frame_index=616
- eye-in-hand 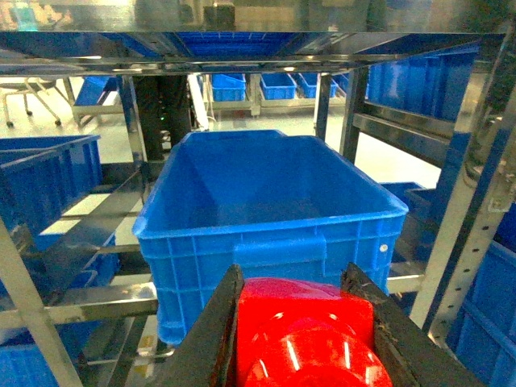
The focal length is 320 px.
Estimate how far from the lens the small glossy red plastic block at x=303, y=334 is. ~0.07 m
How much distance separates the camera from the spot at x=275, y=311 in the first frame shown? ~0.07 m
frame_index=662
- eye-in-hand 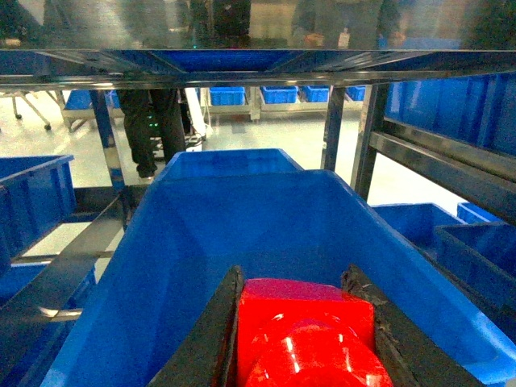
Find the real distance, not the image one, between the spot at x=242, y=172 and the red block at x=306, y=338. ~1.00 m
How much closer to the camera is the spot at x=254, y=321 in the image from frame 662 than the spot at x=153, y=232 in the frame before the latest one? 0.28 m
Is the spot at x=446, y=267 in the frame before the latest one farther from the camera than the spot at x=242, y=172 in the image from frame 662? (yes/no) no
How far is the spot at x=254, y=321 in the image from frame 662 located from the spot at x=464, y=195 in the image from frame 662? ~0.67 m
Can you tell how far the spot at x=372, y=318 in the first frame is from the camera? ~0.07 m
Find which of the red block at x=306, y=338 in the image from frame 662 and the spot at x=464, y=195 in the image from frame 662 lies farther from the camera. the spot at x=464, y=195 in the image from frame 662
